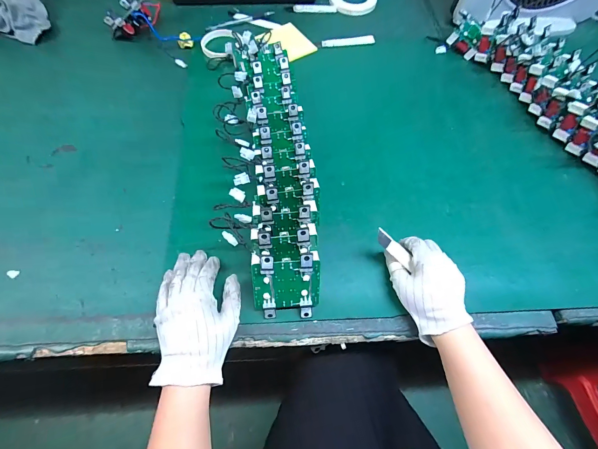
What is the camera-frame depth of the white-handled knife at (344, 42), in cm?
68.0
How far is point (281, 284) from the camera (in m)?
0.373
